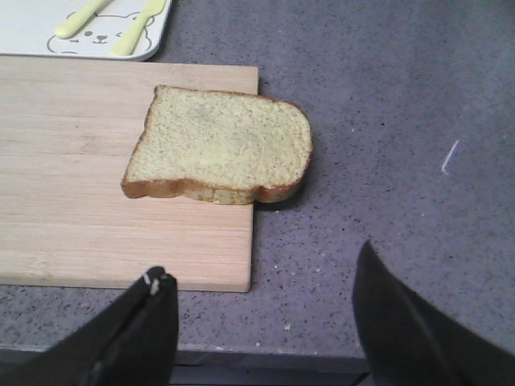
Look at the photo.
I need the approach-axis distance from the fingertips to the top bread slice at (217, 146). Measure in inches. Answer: 8.4 inches along the approach axis.
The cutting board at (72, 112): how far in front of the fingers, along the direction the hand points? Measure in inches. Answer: About 10.5 inches.
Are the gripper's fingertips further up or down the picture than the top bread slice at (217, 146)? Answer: In the picture, the gripper's fingertips appear further down.
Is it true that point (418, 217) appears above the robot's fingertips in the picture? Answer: Yes.
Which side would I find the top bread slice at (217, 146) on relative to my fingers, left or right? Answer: Left, I think.
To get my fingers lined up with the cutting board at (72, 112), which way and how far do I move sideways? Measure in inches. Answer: Should be 6.8 inches left.
